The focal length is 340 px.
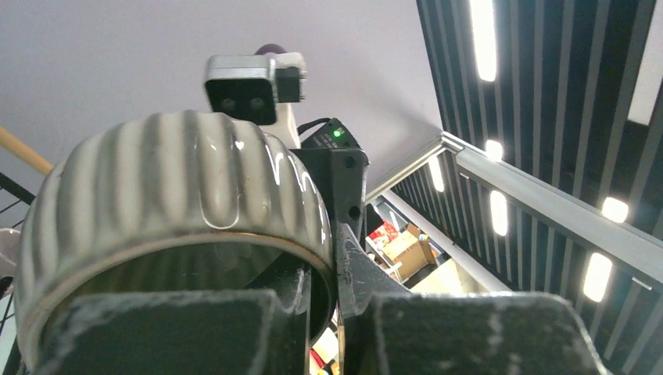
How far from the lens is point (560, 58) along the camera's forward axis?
1855 millimetres

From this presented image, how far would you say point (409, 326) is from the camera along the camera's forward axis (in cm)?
3.2

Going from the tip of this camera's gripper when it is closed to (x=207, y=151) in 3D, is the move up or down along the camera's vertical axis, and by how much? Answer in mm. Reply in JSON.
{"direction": "up", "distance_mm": 28}

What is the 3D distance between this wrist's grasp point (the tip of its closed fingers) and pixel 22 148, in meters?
0.524

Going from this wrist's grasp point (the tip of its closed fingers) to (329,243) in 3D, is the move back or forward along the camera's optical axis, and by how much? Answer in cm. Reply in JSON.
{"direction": "back", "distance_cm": 4.1}

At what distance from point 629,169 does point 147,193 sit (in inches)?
98.92

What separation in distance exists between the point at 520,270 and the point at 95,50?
3.952m

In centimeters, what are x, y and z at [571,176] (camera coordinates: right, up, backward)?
(167.7, 8.4, -234.8)

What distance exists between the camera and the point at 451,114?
3.045 metres

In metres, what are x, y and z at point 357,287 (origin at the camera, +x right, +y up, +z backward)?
(0.006, -0.022, -0.076)

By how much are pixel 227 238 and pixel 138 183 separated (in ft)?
0.089

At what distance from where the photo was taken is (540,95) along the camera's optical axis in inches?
81.49

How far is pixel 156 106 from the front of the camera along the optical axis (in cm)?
60.3

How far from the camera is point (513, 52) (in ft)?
6.807

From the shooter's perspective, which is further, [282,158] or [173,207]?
[282,158]

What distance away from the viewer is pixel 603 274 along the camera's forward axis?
254.3cm

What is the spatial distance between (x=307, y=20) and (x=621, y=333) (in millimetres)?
3518

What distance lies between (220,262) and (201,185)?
0.063m

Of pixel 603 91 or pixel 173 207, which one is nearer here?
pixel 173 207

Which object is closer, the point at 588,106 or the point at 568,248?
the point at 588,106

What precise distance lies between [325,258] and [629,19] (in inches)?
84.83

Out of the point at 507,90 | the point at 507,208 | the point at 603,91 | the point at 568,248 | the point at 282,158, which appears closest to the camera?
the point at 282,158

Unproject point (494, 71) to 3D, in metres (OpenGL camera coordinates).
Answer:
(1.070, 0.780, -2.216)

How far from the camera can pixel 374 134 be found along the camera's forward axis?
855 mm

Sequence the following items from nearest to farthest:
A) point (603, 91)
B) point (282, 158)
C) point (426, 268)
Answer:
point (282, 158)
point (603, 91)
point (426, 268)

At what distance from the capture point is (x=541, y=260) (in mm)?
3143

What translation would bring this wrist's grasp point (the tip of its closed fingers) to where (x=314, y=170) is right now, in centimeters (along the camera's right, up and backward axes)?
(-1.0, 2.9, -6.6)
